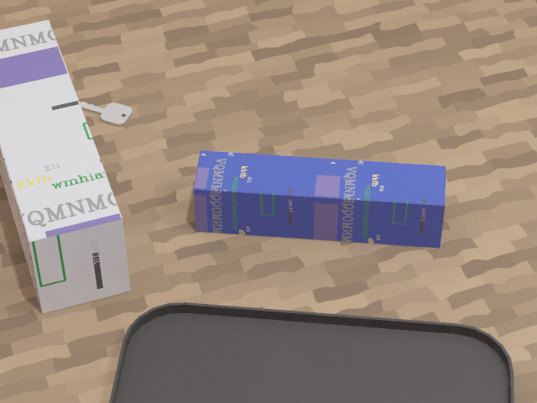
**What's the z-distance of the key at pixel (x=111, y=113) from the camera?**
112.8 cm.

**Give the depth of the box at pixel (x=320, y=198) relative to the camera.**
100.7 cm.

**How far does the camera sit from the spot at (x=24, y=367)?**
96.1 cm.

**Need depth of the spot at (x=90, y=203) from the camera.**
96.2 cm.

